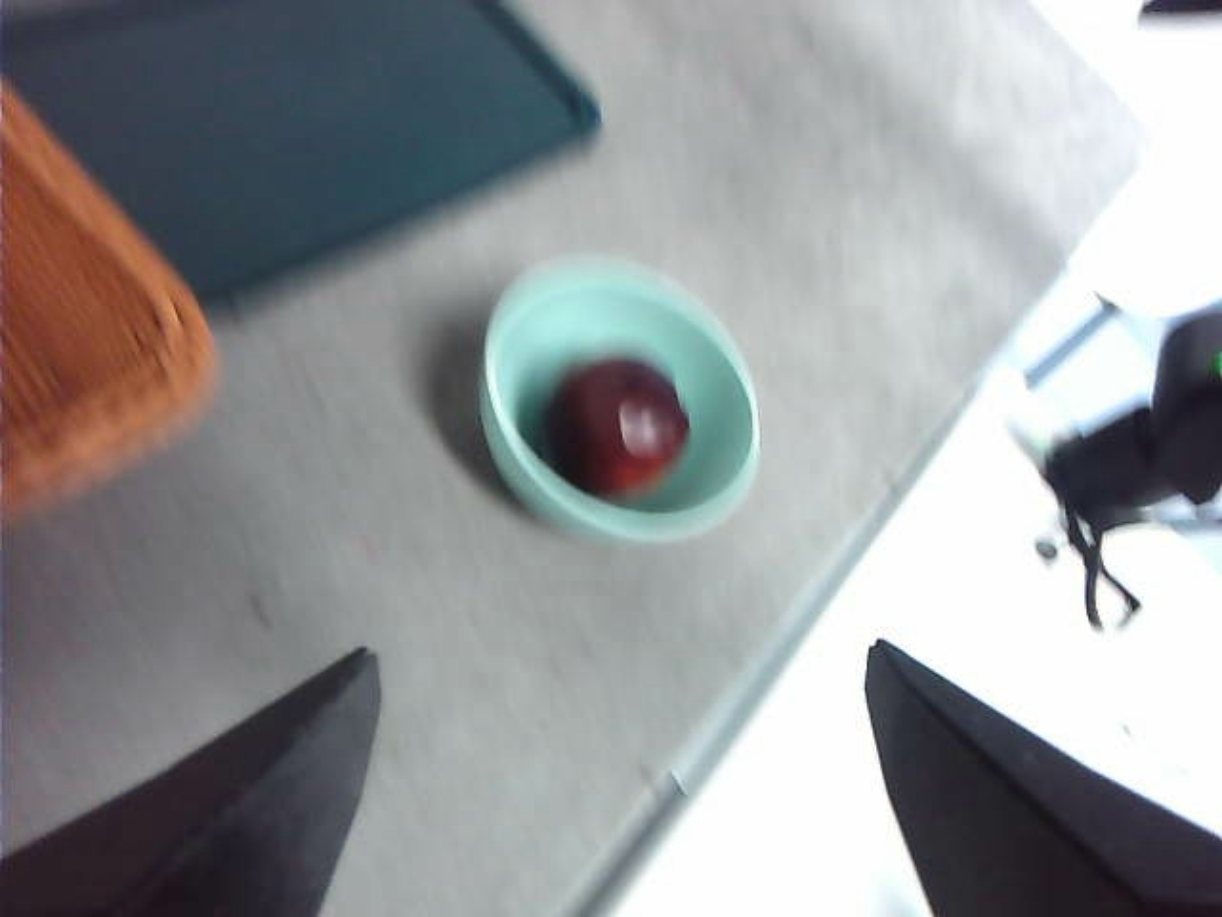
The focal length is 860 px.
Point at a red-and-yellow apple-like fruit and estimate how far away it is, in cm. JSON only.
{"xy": [617, 419], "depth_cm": 34.5}
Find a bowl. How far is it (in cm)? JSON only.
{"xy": [569, 314], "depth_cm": 38.1}
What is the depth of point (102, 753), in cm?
27.1
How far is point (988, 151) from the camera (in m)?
0.671
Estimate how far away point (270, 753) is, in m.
0.091
